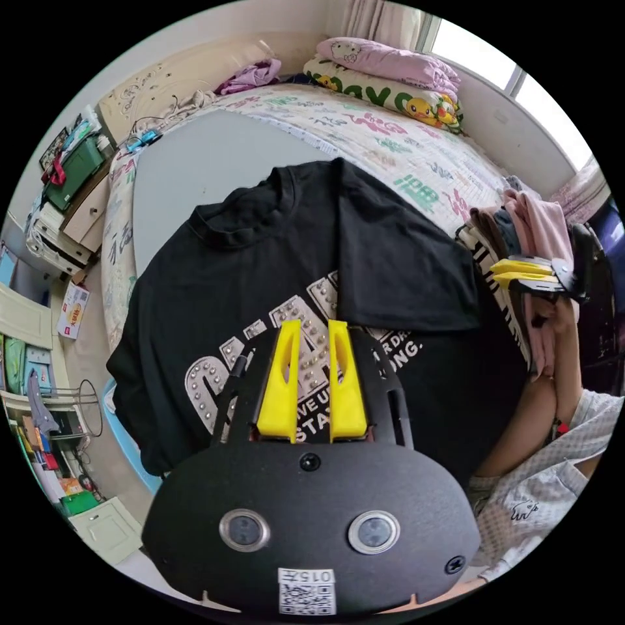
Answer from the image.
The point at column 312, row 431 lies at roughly 7.9 in from the camera.
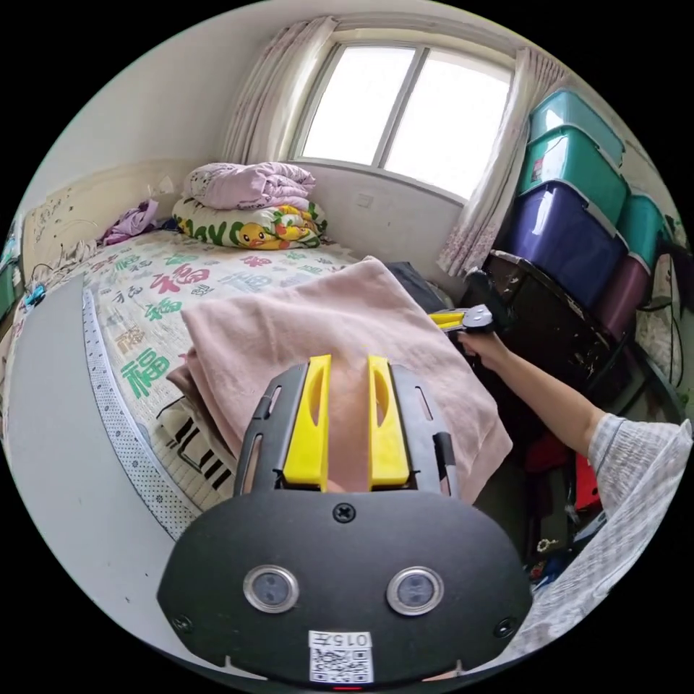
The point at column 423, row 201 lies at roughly 40.1 in from the camera.
